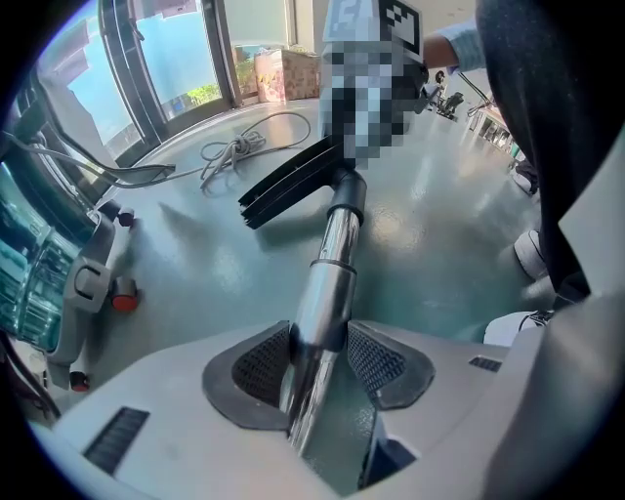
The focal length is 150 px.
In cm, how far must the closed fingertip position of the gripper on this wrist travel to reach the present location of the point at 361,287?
5.9

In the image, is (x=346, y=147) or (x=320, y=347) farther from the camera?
(x=346, y=147)

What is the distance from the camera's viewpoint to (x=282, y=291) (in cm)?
14.9

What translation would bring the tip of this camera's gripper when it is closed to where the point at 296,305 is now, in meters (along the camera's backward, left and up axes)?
(-0.031, 0.026, -0.004)

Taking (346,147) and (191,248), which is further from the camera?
(191,248)

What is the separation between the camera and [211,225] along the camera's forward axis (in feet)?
0.673

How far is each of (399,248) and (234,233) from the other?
22.3 centimetres

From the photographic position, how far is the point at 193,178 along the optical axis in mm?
299

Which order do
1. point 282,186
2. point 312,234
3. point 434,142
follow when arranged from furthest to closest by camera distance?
1. point 434,142
2. point 312,234
3. point 282,186

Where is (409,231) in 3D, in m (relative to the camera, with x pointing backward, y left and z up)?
(-0.185, -0.133, 0.023)

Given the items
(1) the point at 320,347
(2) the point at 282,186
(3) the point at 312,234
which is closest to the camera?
(1) the point at 320,347

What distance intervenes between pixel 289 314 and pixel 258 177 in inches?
10.45

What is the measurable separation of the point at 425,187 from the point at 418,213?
0.304ft

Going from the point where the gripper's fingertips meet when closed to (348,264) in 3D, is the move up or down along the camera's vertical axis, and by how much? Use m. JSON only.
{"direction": "up", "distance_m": 0.042}

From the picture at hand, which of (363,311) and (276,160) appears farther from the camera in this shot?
(276,160)

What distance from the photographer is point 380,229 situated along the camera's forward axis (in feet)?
0.617

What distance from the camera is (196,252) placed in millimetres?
178

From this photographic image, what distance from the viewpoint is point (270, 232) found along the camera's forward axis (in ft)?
0.624

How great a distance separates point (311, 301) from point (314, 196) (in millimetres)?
173

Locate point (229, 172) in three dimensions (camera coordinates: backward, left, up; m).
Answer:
(-0.292, 0.199, 0.178)

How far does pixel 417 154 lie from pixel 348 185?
0.389m

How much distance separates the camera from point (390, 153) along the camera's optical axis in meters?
0.316

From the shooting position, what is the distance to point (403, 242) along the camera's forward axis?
6.93 inches

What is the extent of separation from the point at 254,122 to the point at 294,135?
38.8 cm

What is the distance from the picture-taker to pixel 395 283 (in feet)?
0.490

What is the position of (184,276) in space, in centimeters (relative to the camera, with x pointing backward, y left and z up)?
(-15.8, 17.6, -3.8)

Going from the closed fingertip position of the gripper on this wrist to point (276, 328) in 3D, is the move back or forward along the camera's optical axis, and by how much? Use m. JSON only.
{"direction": "back", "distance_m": 0.029}
